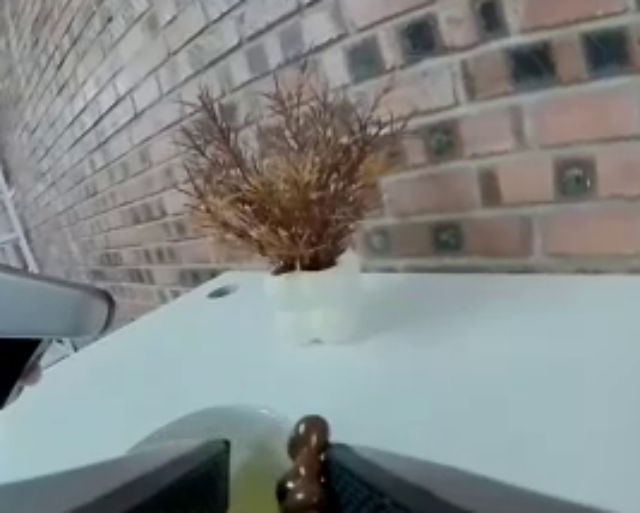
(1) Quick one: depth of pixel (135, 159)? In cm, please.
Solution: 79.6 centimetres
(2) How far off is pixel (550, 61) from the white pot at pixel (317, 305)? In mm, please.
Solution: 342 millimetres
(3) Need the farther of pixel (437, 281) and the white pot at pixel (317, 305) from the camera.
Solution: pixel (437, 281)
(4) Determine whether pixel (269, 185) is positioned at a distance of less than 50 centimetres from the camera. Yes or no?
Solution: yes
